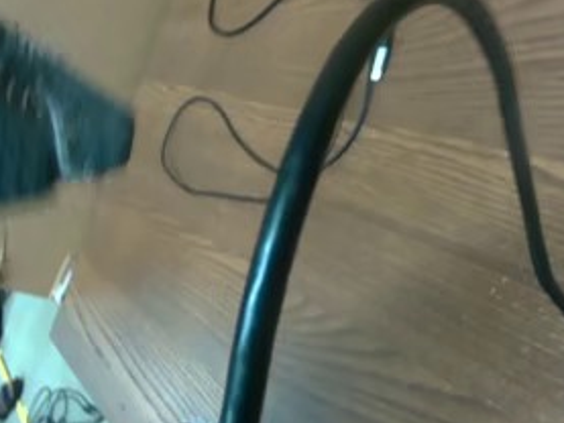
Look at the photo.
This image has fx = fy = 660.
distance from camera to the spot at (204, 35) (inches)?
34.7 inches, roughly.
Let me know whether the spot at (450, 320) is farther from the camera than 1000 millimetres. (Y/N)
N.
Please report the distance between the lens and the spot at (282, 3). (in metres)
Close to 0.755 metres.
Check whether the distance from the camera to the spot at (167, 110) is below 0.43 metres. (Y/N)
N.
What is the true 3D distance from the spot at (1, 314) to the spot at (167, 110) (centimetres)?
Best guess: 290.3 centimetres.
